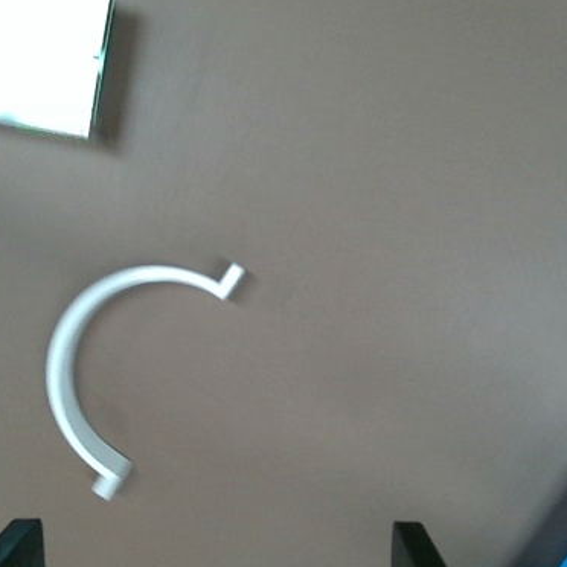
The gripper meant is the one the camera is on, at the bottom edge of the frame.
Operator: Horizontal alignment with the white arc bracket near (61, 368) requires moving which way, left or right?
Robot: left
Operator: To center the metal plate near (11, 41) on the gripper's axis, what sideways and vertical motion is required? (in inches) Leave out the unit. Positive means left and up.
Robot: (+5.9, +9.1)
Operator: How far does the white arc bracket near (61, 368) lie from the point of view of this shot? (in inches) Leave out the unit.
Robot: 17.0
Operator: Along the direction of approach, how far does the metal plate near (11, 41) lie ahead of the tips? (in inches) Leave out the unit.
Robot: 9.4
